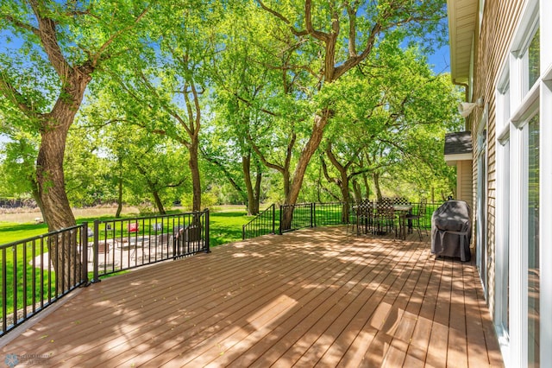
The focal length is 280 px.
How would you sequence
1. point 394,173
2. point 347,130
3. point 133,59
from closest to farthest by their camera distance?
1. point 133,59
2. point 347,130
3. point 394,173

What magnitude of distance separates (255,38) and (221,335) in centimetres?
1045

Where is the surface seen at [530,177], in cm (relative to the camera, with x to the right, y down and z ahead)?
(171, -4, 187)

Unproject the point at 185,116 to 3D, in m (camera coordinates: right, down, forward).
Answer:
(-4.44, -3.34, 13.72)

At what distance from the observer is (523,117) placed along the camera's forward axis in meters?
1.94

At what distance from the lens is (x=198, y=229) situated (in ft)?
21.5

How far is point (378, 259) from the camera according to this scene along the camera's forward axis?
573 cm

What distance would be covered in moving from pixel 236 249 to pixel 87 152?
17.3 m

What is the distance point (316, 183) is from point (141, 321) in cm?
1996

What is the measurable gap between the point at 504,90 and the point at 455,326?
96.1 inches

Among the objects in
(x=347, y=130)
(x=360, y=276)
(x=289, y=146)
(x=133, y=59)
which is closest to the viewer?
(x=360, y=276)

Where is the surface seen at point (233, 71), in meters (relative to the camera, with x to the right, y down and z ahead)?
(-1.73, -4.57, 11.30)

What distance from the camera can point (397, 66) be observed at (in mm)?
10250

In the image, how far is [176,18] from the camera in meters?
7.74

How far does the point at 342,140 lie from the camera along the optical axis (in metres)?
12.8

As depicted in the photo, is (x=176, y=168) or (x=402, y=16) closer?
(x=402, y=16)

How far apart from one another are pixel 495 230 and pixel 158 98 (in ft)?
31.5

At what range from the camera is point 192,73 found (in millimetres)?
9305

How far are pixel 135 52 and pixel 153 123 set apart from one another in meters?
3.51

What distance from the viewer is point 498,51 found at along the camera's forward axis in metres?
2.68

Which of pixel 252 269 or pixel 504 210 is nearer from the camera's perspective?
pixel 504 210

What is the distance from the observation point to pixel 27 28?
16.4 feet

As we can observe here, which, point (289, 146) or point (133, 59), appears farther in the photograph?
point (289, 146)
